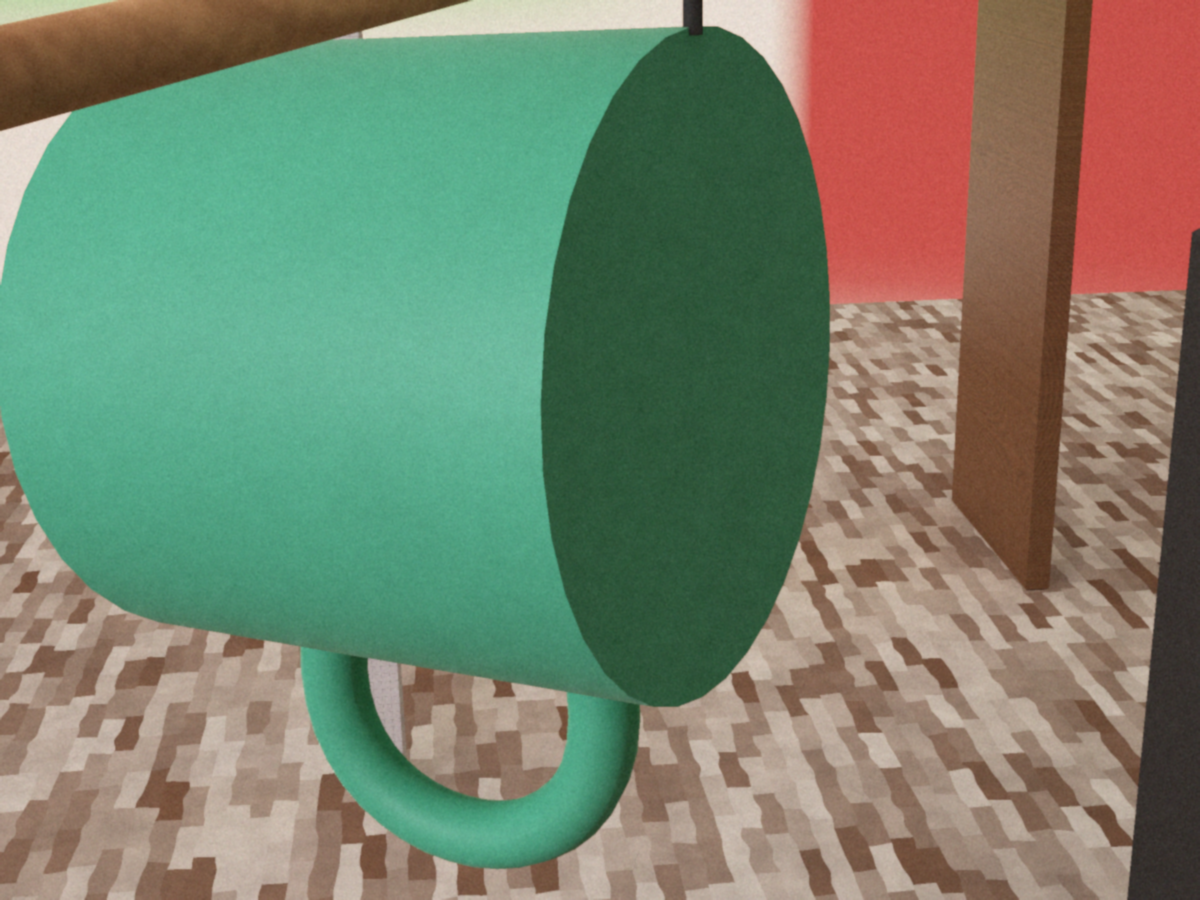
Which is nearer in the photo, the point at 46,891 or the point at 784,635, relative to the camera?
the point at 46,891

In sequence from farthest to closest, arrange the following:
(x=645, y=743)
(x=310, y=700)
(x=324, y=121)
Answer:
(x=645, y=743), (x=310, y=700), (x=324, y=121)

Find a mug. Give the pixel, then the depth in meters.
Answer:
(436, 379), 0.180 meters

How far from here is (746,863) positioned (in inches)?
74.20

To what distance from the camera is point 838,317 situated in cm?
414.3

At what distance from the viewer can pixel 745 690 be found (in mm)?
2280

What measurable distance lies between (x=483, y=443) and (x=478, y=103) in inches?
1.57

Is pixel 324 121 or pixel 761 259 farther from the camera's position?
pixel 761 259

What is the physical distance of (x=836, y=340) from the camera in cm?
394.3

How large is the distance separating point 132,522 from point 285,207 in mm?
46

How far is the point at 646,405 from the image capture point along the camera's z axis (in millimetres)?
196

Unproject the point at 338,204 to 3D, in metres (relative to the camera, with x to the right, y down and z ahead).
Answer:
(-0.029, -0.027, 0.190)

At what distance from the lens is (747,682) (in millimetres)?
2302

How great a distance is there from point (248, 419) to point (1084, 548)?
8.755 ft

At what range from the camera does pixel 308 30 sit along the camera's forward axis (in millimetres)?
129

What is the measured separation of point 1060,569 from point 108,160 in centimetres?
257.1

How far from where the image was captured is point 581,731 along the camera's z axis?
23.1 centimetres

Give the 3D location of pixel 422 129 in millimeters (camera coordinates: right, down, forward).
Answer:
(-20, -36, 191)
